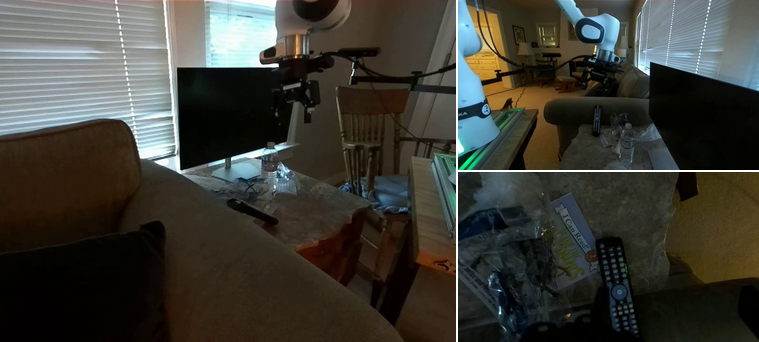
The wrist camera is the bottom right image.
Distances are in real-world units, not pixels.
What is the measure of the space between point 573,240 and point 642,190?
0.155m

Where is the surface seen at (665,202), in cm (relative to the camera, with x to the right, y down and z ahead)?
(10.8, -10.3, 45.4)

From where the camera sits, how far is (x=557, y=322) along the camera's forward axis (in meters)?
0.419

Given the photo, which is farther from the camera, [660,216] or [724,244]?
[724,244]

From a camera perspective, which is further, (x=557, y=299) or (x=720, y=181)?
(x=720, y=181)

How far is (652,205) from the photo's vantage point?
0.452 metres

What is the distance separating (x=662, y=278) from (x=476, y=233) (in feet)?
1.129

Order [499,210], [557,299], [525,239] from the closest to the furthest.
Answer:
1. [499,210]
2. [525,239]
3. [557,299]

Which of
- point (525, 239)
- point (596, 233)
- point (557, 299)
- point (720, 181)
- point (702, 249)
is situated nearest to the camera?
point (525, 239)

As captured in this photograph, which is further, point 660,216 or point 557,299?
point 660,216

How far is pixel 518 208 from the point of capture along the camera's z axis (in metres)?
0.341

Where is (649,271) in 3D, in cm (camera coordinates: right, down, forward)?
(8.5, 3.1, 50.1)

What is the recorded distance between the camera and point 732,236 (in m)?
1.156

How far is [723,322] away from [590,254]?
28.9 centimetres

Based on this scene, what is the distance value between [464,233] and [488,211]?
0.048m

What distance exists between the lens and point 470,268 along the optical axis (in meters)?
0.411

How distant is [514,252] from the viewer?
39.6cm

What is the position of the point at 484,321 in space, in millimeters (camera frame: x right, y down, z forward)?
(-228, 119, 470)

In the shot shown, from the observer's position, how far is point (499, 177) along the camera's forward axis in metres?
0.351

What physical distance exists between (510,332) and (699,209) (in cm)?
94.7

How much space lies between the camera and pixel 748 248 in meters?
1.195

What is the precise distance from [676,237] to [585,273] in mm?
745

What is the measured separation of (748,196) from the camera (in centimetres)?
109.5
